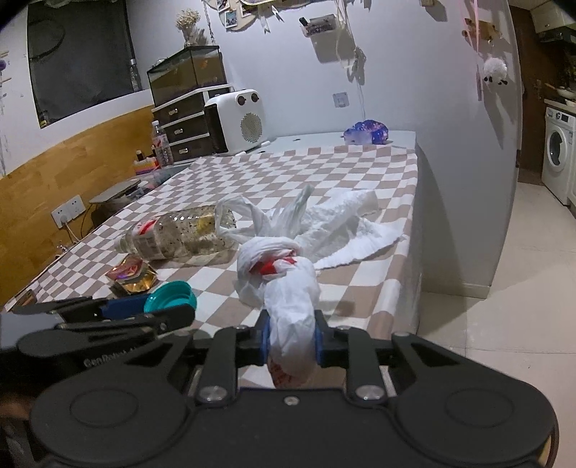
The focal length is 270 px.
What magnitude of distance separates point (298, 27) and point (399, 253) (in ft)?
3.182

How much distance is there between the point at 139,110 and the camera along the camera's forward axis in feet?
3.710

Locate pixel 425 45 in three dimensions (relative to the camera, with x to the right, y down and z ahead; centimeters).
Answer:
(43.7, -67.8, 61.6)

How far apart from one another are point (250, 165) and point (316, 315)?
2.224 ft

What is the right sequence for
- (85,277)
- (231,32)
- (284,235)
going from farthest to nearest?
(231,32)
(85,277)
(284,235)

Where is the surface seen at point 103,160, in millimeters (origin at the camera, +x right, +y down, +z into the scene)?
(-927, -438, 1008)

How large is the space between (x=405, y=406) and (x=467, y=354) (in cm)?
111.0

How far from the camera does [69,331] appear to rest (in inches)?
4.14

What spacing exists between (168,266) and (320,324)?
31.5cm

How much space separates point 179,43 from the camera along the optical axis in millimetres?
935

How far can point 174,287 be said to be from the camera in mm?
225

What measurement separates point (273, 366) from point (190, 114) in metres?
1.079

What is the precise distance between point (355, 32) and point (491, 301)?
1.281 m

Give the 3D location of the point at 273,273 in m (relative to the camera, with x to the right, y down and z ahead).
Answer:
(-0.012, 0.014, 0.158)

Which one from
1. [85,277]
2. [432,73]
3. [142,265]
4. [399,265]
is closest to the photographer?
[399,265]

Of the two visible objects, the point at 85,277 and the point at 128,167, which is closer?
the point at 85,277

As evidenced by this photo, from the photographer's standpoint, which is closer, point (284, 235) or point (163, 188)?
point (284, 235)

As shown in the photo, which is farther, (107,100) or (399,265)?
(107,100)

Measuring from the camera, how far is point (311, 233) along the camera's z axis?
0.979ft

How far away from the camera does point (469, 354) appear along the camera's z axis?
0.846 m

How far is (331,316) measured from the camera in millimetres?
231

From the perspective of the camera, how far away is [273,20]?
0.757m

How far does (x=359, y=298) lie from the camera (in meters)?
0.242
